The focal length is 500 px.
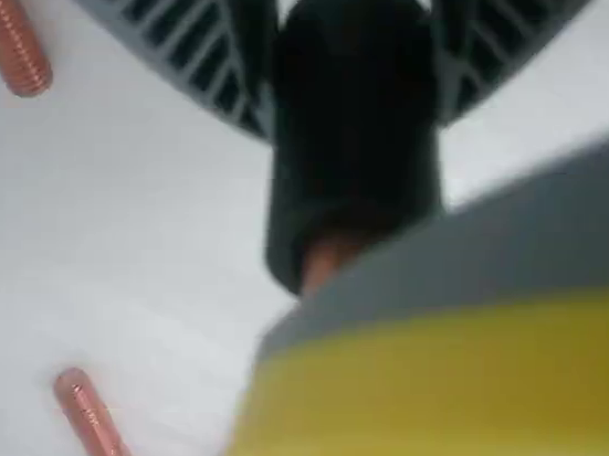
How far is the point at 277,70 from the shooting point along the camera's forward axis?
8.7cm

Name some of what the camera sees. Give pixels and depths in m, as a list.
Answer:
- sleeve (353, 115): 0.076 m

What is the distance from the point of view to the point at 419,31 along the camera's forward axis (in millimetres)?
84

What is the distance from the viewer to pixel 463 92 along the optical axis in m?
0.080

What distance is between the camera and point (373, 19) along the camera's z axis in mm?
81

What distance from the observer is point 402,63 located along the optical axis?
8.1 centimetres
